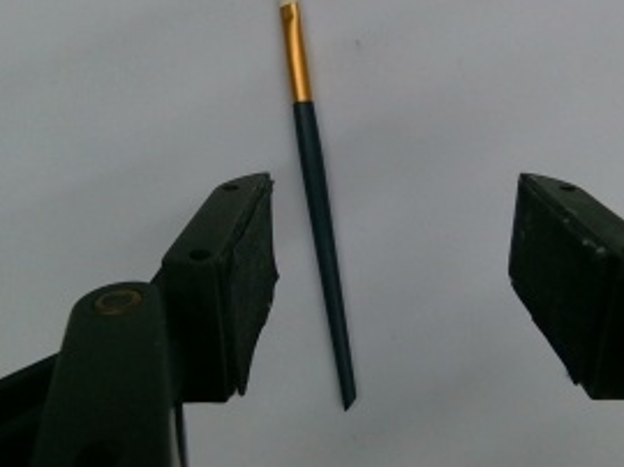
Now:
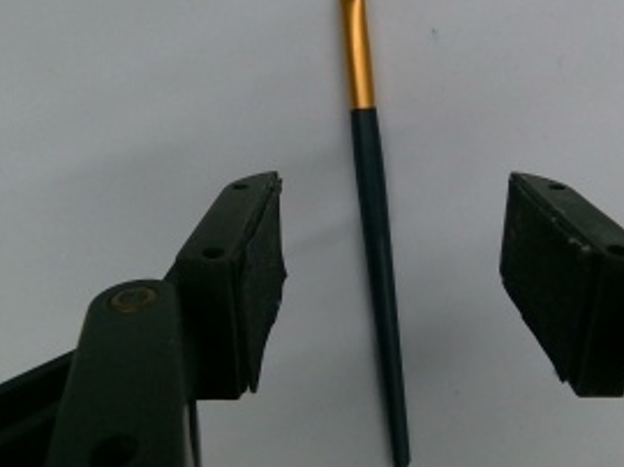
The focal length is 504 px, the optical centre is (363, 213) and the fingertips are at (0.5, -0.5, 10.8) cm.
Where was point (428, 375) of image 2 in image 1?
[374, 331]
